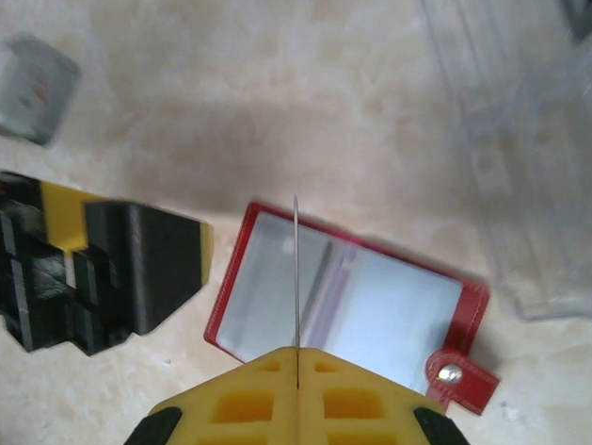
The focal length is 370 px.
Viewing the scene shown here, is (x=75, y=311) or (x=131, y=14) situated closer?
(x=75, y=311)

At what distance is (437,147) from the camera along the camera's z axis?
0.213 meters

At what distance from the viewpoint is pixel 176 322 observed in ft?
0.925

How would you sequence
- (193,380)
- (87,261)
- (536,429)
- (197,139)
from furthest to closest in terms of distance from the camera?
(197,139)
(193,380)
(536,429)
(87,261)

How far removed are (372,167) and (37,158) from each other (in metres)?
0.351

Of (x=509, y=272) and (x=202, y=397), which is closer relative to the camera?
(x=202, y=397)

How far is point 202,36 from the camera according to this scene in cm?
29.9

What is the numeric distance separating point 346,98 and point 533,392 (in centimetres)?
19.5

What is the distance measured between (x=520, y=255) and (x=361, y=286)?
86 mm

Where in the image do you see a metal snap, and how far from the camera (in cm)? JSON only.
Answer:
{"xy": [455, 377], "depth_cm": 17.8}

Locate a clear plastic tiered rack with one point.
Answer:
(504,139)

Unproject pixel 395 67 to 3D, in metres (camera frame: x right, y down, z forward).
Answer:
(0.062, -0.096, 0.229)

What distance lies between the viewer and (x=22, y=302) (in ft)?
0.483

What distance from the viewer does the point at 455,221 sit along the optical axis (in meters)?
0.205

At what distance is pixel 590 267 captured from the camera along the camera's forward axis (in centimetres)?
17.7

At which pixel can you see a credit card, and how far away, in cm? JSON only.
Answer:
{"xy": [392, 313], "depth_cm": 21.1}

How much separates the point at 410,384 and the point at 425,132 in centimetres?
14.3

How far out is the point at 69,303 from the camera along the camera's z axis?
0.520ft

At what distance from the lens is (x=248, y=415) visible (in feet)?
0.237

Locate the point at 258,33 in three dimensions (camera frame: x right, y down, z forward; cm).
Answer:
(-2.8, -14.0, 27.6)
